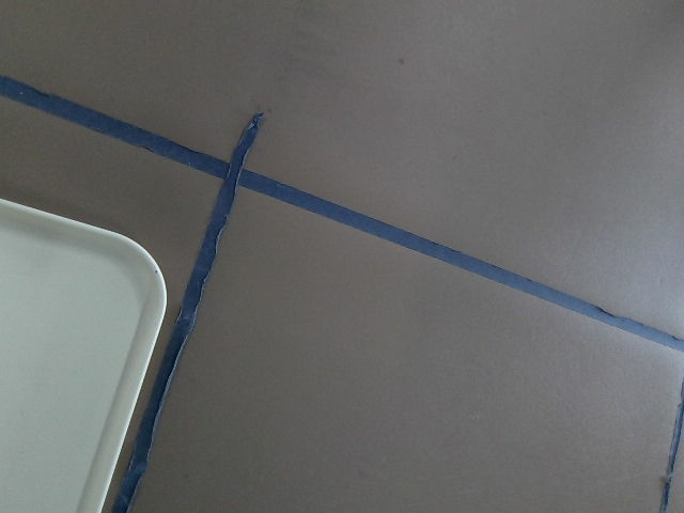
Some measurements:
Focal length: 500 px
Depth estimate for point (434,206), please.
33.0 centimetres
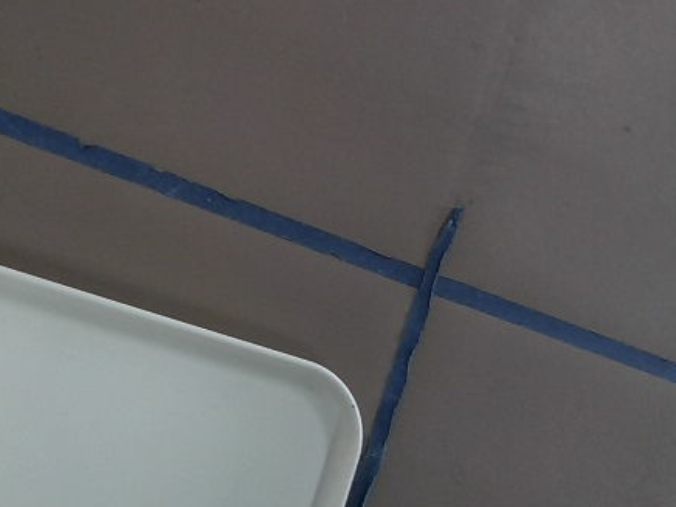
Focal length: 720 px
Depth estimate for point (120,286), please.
30.2 centimetres
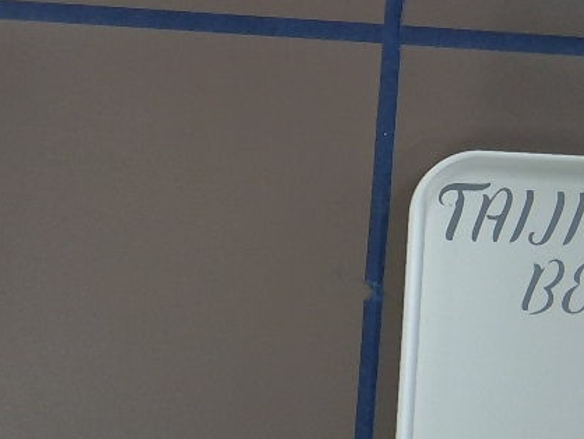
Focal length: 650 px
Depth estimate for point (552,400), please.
36.0 centimetres
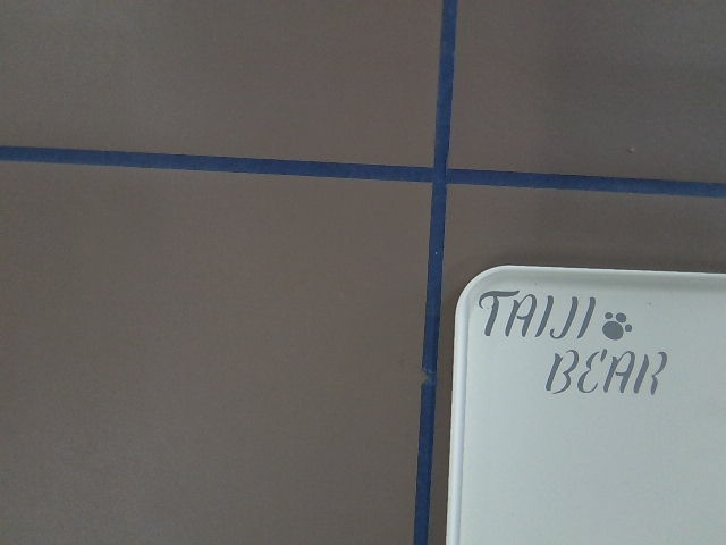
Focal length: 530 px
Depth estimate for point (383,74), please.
35.2 centimetres
